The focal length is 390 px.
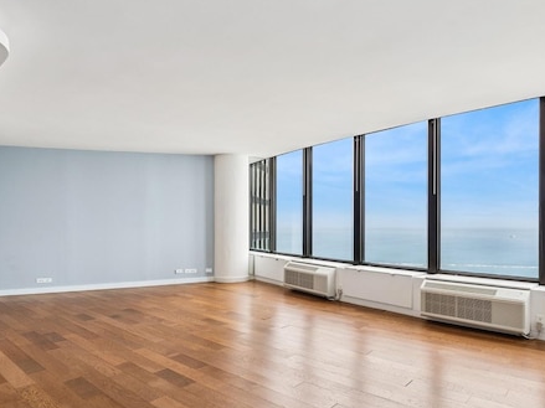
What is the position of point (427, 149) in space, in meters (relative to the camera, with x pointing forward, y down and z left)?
(5.44, -0.77, -2.20)

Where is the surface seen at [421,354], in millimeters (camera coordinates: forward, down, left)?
(3699, 1490, -1478)

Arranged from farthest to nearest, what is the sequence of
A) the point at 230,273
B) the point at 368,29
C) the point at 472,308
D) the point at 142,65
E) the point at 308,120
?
1. the point at 230,273
2. the point at 308,120
3. the point at 472,308
4. the point at 142,65
5. the point at 368,29

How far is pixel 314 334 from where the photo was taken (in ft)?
14.7

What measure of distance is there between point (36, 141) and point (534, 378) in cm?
783

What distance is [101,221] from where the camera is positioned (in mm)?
8002

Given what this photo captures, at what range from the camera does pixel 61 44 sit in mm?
3159

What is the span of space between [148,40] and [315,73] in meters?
1.44

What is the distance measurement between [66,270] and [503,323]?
739 cm

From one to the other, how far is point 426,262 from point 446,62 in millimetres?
2967

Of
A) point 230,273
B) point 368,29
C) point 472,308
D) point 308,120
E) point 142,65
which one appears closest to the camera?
point 368,29

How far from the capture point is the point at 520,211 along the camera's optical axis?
4532 millimetres

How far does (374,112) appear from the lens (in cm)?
493

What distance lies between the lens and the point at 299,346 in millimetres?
4034

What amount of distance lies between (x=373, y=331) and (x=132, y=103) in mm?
3890

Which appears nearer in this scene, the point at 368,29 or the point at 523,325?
the point at 368,29

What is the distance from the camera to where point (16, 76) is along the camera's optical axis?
3.89 meters

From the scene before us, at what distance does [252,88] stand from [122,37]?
1.41 meters

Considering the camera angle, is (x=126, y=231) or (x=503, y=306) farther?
(x=126, y=231)

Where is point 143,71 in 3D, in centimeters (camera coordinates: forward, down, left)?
(370, -118, 115)

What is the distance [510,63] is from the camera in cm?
330

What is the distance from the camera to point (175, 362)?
3629 millimetres

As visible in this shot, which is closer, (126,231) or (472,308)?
(472,308)
